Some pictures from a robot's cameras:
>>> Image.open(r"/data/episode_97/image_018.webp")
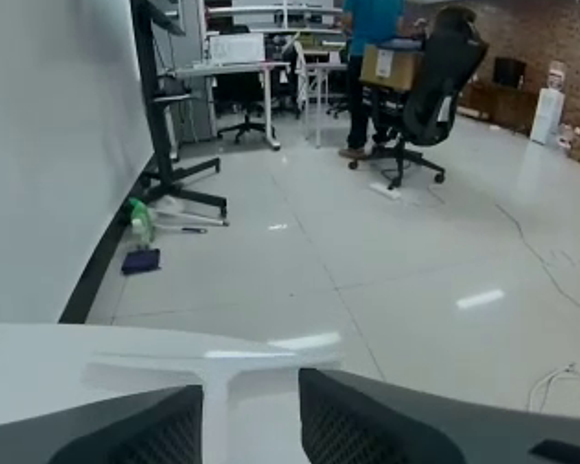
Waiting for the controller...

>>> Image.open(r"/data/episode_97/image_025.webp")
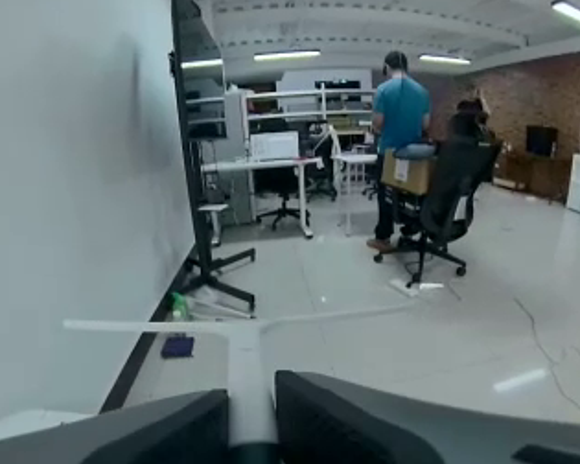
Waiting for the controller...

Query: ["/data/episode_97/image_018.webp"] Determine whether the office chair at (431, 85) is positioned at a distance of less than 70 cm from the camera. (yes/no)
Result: no
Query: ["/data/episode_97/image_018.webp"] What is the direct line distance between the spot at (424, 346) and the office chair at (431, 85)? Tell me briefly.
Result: 146.2 cm or so.
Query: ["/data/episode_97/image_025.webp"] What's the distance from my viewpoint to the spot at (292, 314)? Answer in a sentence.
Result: It's about 160.5 cm away.
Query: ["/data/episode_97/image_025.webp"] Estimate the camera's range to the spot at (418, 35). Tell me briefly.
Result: 445.8 cm.
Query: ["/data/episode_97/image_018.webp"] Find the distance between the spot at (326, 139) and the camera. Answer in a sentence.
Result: I'd estimate 287.1 cm.
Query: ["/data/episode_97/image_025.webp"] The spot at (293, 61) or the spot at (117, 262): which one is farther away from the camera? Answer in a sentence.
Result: It's the spot at (293, 61).
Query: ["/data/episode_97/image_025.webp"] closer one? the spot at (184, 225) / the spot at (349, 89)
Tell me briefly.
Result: The spot at (184, 225), it seems.
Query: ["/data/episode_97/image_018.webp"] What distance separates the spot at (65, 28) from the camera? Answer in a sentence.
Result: Its depth is about 73.5 cm.
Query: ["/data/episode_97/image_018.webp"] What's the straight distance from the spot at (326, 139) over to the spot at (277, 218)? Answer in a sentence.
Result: That's roughly 175.7 cm.
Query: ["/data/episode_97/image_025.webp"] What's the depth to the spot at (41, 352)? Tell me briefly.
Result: Depth: 54.7 cm.
